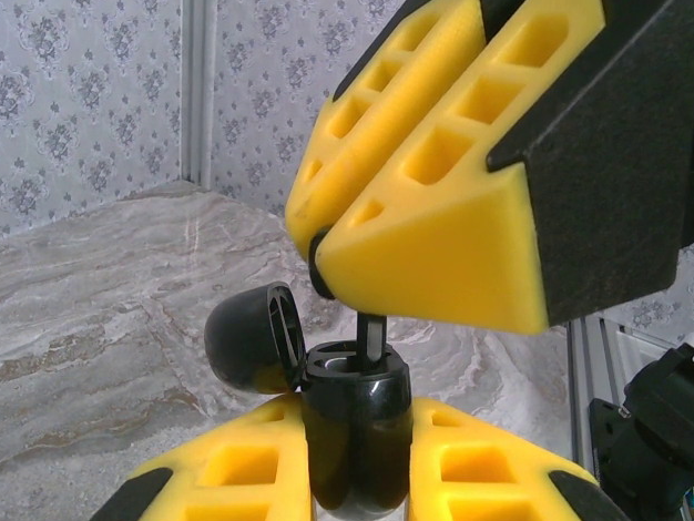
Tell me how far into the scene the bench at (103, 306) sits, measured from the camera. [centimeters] 47.4
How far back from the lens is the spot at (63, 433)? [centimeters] 34.3
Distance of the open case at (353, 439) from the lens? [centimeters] 7.1
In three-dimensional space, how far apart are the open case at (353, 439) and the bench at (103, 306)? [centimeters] 48.5
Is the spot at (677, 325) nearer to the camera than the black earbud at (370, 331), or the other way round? black earbud at (370, 331)
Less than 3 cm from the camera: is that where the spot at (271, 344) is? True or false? false
